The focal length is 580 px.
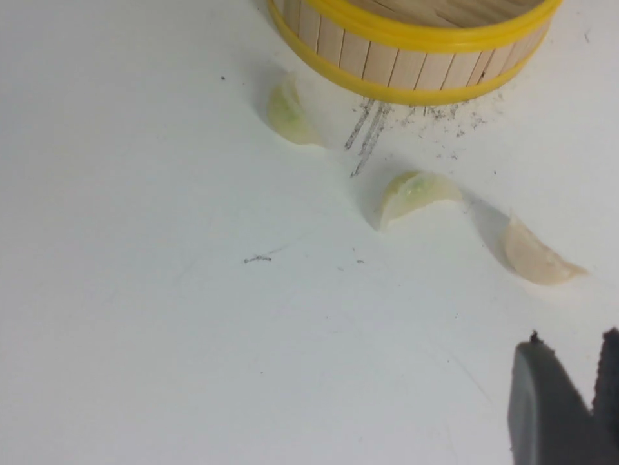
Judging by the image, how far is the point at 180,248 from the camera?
1.195ft

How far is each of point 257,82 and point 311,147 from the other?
0.065 meters

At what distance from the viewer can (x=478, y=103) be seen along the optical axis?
0.425 m

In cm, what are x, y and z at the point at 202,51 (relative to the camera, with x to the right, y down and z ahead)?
(-7.6, -13.0, 43.0)

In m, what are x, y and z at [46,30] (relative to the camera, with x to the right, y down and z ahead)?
(-0.185, -0.142, 0.430)

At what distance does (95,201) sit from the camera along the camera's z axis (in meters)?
0.375

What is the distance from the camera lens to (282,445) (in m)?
0.318

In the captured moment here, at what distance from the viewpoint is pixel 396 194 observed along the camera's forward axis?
36.5cm

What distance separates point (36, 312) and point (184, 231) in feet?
0.307

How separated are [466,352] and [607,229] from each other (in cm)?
13.7

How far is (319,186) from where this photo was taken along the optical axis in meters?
0.388

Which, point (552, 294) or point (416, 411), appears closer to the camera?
point (416, 411)

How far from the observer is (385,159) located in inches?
15.76

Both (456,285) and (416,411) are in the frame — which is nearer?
(416,411)

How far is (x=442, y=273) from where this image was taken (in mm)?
366

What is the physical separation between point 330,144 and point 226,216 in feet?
0.288
